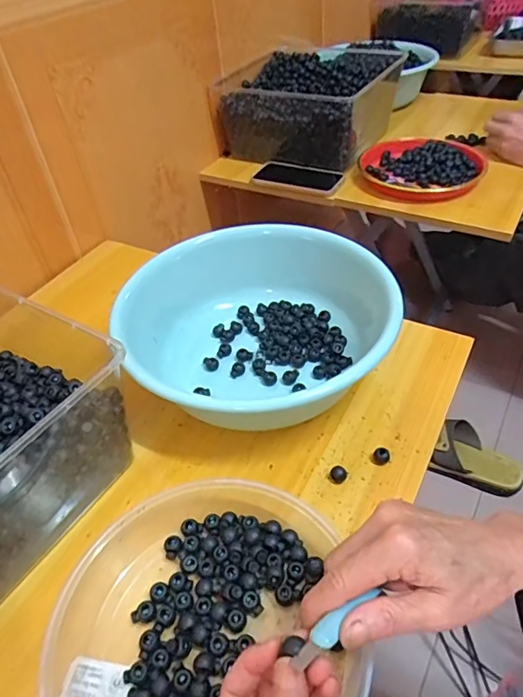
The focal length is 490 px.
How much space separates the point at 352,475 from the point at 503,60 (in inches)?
50.92

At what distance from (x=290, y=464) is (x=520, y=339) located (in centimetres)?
99.8

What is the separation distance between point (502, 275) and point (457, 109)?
1.306 feet

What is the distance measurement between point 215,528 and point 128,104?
66.6 cm

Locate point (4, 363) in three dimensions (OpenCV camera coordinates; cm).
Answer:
(-28.1, 1.7, 54.1)

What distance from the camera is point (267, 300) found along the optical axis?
64.9 cm

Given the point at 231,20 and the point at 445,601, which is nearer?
the point at 445,601

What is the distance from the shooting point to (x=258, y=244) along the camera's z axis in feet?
2.042

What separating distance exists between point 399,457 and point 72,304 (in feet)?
1.538

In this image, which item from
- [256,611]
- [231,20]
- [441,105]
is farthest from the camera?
[441,105]

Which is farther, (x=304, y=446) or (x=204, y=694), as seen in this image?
(x=304, y=446)

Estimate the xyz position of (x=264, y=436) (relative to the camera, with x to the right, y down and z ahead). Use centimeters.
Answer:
(0.3, 9.0, 50.1)

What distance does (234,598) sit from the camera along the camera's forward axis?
38.6 centimetres

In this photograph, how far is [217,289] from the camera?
624mm

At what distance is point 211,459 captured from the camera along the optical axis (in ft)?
1.614

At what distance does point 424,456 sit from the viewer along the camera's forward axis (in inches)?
18.87

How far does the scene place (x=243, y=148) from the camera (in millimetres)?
974

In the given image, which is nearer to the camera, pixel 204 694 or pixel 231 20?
pixel 204 694

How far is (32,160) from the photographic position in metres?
0.673

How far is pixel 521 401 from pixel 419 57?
79.8cm

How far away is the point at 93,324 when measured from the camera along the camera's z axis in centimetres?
69.3

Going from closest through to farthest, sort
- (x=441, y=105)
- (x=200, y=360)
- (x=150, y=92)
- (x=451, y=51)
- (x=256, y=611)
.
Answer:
(x=256, y=611) < (x=200, y=360) < (x=150, y=92) < (x=441, y=105) < (x=451, y=51)

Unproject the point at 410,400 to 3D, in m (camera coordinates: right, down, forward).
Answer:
(0.162, 0.057, 0.535)
